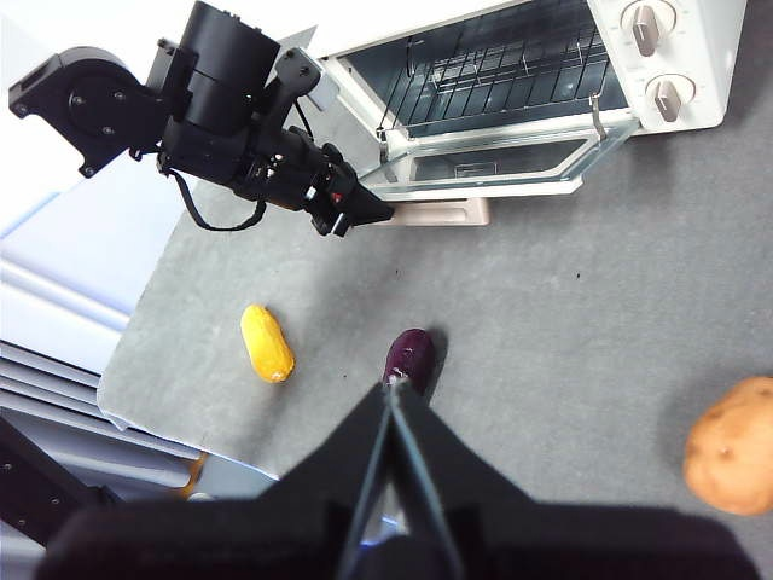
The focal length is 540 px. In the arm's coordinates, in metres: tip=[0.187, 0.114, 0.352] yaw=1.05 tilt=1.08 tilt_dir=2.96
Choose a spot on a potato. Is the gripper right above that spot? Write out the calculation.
Potato: at (732, 445)
Going straight down, the gripper lands at: (657, 575)
Error right in the image ≈ 0.070 m
Error up in the image ≈ 0.060 m
Image right, in the arm's axes = (cos(yaw), sin(yaw)) = (cos(1.05), sin(1.05)) = (0.498, 0.867)
Image up, in the arm's axes = (-sin(yaw), cos(yaw)) = (-0.867, 0.498)
Move = error right * image right + error up * image up = 0.070 * (0.498, 0.867) + 0.060 * (-0.867, 0.498) = (-0.017, 0.091) m
New position = tip + move = (0.187, 0.114) + (-0.017, 0.091) = (0.170, 0.205) m
Distance to move = sqrt((-0.017)^2 + 0.091^2) = 0.093 m
Lined up (within 0.02 m)? 0.093 >= 0.02, so no
